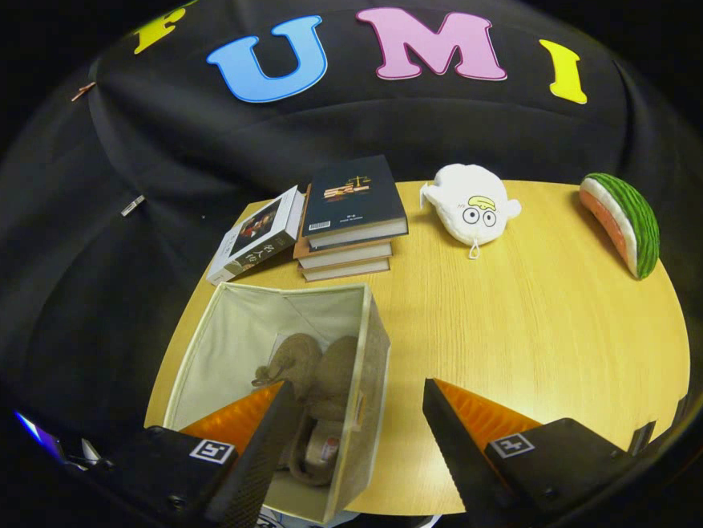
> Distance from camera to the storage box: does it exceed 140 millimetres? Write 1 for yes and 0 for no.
1
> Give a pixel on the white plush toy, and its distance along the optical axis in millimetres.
469,205, 411 millimetres
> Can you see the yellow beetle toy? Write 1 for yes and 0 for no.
0
